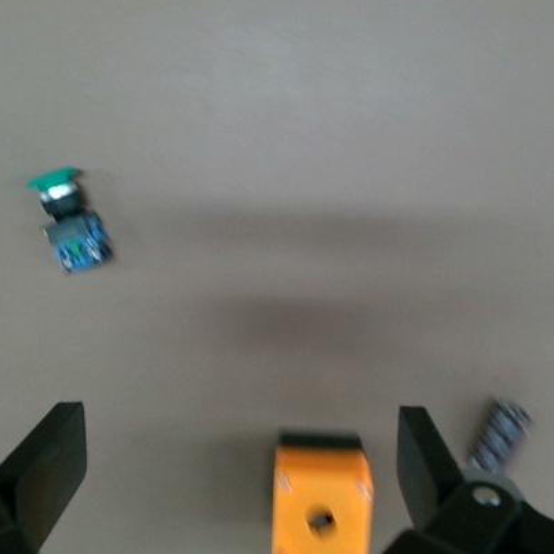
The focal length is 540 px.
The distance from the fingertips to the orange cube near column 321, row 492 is 28.5 centimetres.
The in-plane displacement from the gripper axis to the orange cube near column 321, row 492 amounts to 4.3 centimetres right and 17.2 centimetres down.
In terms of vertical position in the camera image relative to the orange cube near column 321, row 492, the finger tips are further up.
